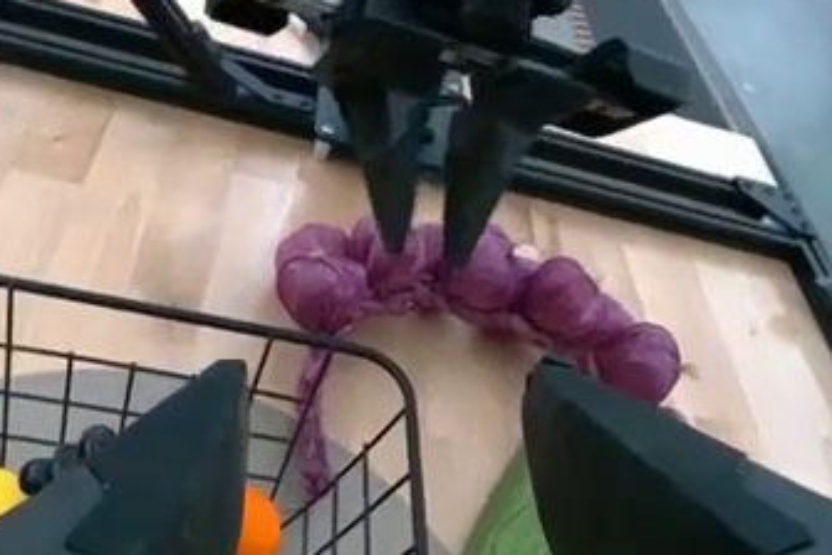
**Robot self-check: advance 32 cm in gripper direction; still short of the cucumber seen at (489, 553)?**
No

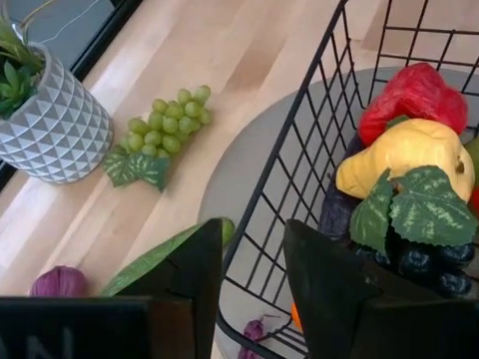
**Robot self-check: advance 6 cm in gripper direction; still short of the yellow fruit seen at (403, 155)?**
Yes

